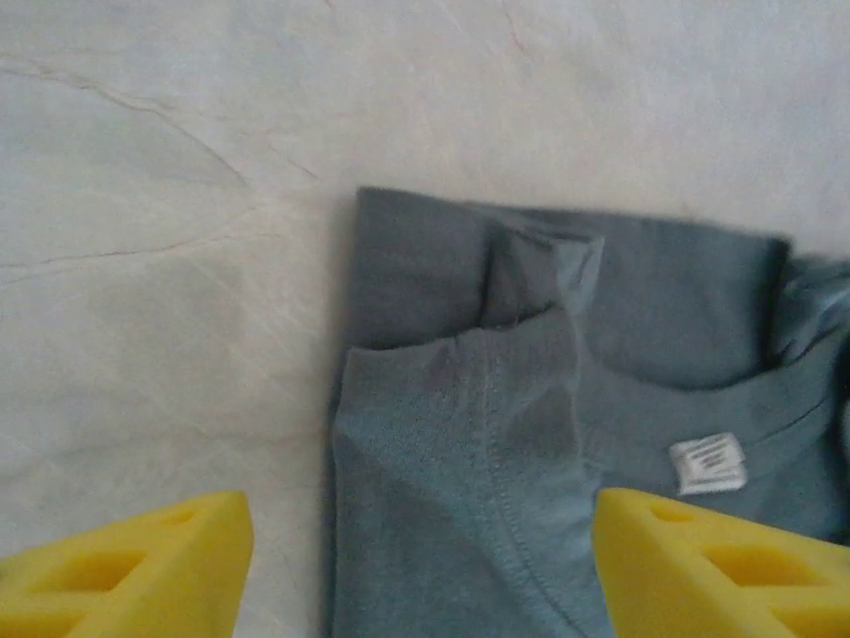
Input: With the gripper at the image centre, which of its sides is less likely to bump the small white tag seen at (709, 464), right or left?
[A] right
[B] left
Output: B
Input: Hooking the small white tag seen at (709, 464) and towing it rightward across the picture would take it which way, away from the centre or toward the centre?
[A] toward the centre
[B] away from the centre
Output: B
